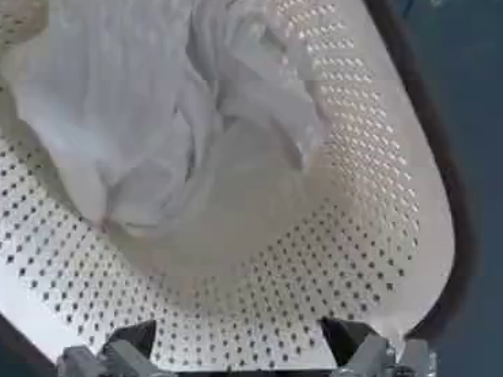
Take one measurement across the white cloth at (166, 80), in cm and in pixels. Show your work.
Physical size ~ 18.6 cm
Opposite edges: (43, 141), (277, 26)
Size in the image = sqrt((277 - 43)**2 + (141 - 26)**2) = 261 px
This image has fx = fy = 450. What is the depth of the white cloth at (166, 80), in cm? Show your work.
Depth = focal length * physical size / size in the image = 450 * 18.6 / 261 = 32.1 cm
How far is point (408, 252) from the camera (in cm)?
29.7
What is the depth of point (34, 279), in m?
0.301
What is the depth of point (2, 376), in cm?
47.9
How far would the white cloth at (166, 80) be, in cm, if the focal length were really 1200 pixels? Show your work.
Depth = focal length * physical size / size in the image = 1200 * 18.6 / 261 = 85.5 cm
